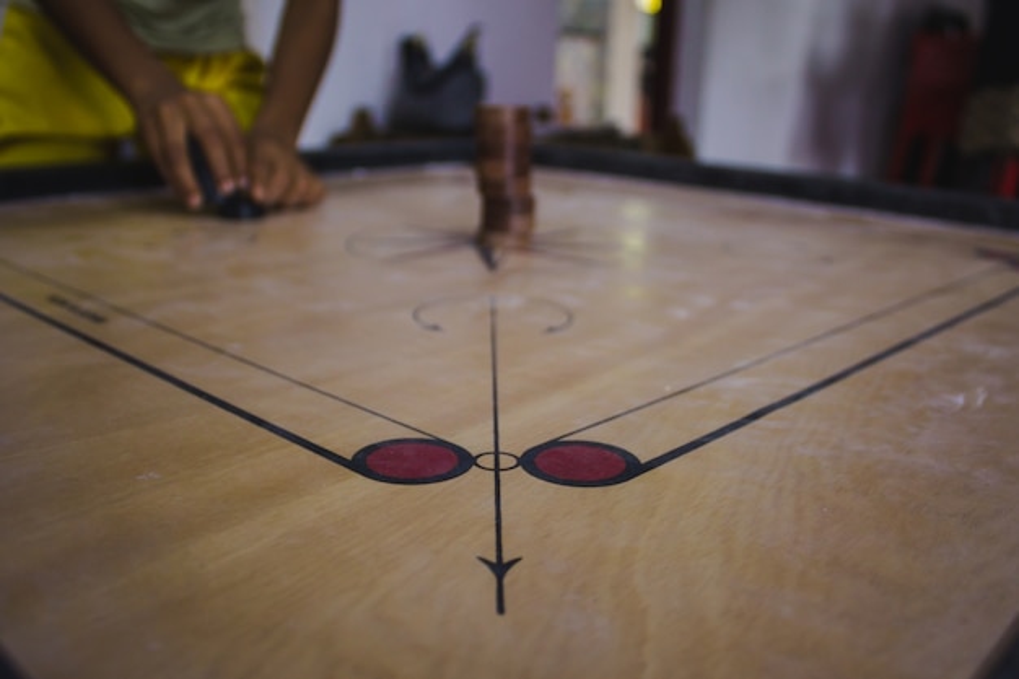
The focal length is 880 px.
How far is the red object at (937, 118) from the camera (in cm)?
177.7
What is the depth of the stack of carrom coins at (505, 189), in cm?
48.1
